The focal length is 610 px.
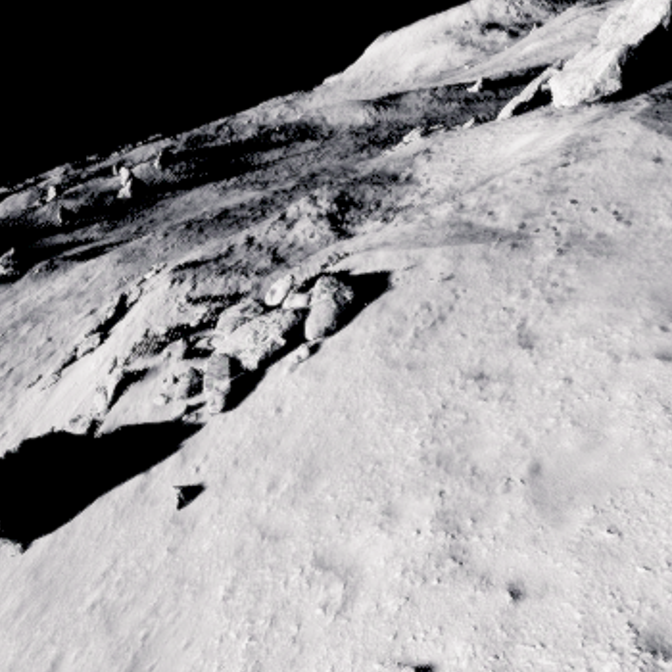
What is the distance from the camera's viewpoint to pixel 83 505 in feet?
45.0

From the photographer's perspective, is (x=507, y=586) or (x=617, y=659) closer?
(x=617, y=659)

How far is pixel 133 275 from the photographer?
3967cm

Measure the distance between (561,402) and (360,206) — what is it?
1900 cm

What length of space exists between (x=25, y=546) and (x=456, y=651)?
11.9m

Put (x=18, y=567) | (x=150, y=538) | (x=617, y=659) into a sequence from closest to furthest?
(x=617, y=659) < (x=150, y=538) < (x=18, y=567)

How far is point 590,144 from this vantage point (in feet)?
53.6

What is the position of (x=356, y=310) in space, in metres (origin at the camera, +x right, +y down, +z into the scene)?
(0.39, -0.56, 14.60)

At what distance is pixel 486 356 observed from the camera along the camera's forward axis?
1092 cm

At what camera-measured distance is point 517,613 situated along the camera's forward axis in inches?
236

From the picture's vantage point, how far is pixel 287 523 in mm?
9443

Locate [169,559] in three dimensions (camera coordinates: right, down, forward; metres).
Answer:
(-2.92, 3.92, 10.17)

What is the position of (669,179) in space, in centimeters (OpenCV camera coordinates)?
(643, -299, 1344)

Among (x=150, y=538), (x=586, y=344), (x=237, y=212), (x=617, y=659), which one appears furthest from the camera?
(x=237, y=212)

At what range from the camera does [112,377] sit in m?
19.0

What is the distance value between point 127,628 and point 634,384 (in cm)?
813

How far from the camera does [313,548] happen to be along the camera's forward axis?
859cm

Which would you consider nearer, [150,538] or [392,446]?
[392,446]

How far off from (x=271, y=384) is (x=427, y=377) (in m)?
4.14

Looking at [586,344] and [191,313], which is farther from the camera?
[191,313]

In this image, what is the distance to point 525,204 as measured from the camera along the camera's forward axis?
16.1 meters

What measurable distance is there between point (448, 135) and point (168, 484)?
164ft

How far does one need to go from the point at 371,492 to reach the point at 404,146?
5435 cm
